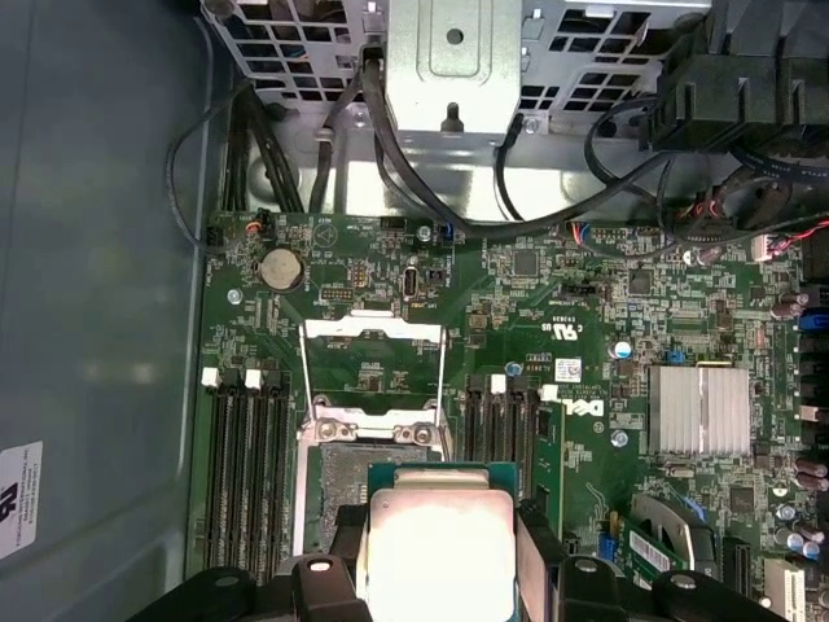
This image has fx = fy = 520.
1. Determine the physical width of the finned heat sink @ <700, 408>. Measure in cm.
approximately 4.7 cm
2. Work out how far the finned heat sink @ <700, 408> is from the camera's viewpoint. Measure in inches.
approximately 9.6 in
